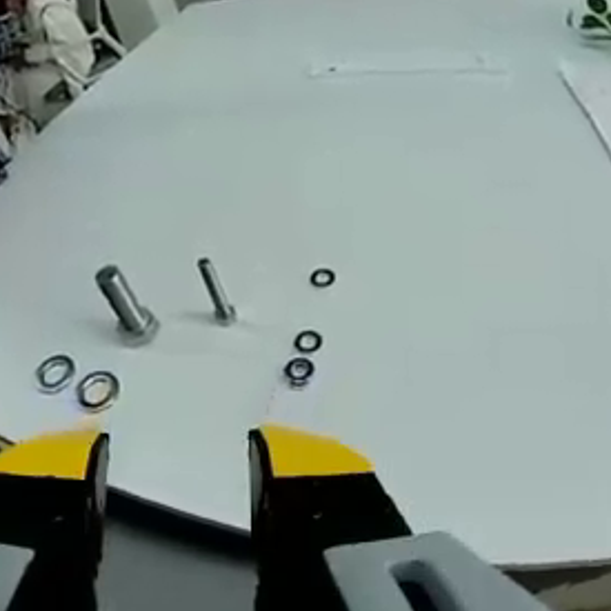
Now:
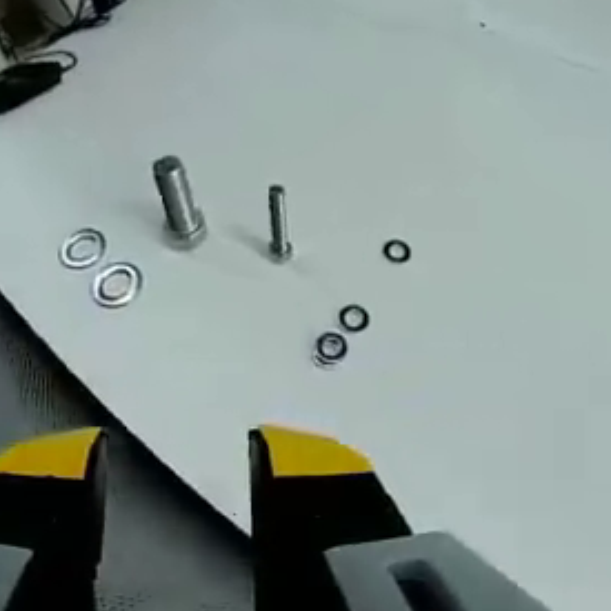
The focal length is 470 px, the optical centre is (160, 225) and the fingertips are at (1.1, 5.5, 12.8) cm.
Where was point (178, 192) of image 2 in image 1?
[123, 294]
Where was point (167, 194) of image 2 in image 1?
[114, 299]
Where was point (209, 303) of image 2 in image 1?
[181, 378]
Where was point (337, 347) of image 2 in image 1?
[304, 369]
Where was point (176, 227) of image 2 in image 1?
[130, 327]
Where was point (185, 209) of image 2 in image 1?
[133, 309]
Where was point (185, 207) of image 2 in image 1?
[132, 307]
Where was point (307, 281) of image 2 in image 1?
[256, 331]
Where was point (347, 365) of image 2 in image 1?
[316, 383]
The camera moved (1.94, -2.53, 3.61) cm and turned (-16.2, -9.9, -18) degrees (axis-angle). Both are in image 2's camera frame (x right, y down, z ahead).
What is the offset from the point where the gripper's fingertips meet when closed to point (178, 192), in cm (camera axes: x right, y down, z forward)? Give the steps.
Same point in image 1: (123, 294)
Lens distortion: small
Corrected for the turn = (123, 294) rotated by (16.2, 9.9, 18) degrees = (205, 160)
Parallax in y = 160 - 192 = -32 px
Pixels from centre = 160 - 225 = -65 px
Depth = (focal length · move down - pixels from centre · move ahead) / parallax = (470 · (-2.53) - (-65) · 3.61) / (-32) = (-1189.1 - (-234.65)) / (-32) = -954.45 / (-32) = 29.8 cm
Right of the camera = (x - centre x) · depth / focal length = (178 - 160) · 29.8 / 470 = 1.1 cm
Down from the camera = (y - centre y) · depth / focal length = (192 - 225) · 29.8 / 470 = -2.1 cm
Offset = (right, down, depth) - fingertips = (1.1, -2.1, 29.8) - (1.1, 5.5, 12.8) = (0.0, -7.6, 17.0) cm
Between the fingers? no
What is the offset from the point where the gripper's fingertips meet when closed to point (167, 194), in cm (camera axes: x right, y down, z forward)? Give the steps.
Same point in image 1: (114, 299)
Lens distortion: small
Corrected for the turn = (114, 299) rotated by (16.2, 9.9, 18) degrees = (195, 162)
Parallax in y = 162 - 194 = -32 px
Pixels from centre = 162 - 225 = -63 px
Depth = (focal length · move down - pixels from centre · move ahead) / parallax = (470 · (-2.53) - (-63) · 3.61) / (-32) = (-1189.1 - (-227.43)) / (-32) = -961.67 / (-32) = 30.1 cm
Right of the camera = (x - centre x) · depth / focal length = (167 - 160) · 30.1 / 470 = 0.4 cm
Down from the camera = (y - centre y) · depth / focal length = (194 - 225) · 30.1 / 470 = -2.0 cm
Offset = (right, down, depth) - fingertips = (0.4, -2.0, 30.1) - (1.1, 5.5, 12.8) = (-0.7, -7.5, 17.3) cm
Between the fingers? no
